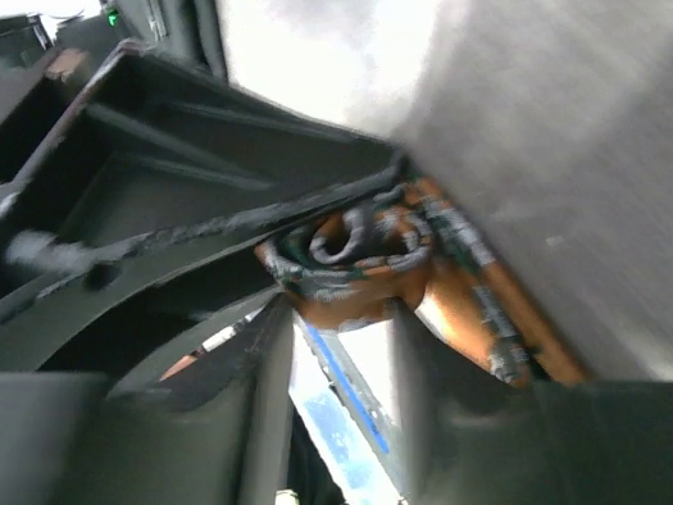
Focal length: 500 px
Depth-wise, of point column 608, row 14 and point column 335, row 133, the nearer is point column 608, row 14.
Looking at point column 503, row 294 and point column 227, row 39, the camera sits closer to point column 503, row 294.
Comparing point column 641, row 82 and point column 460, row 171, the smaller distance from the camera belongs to point column 641, row 82.
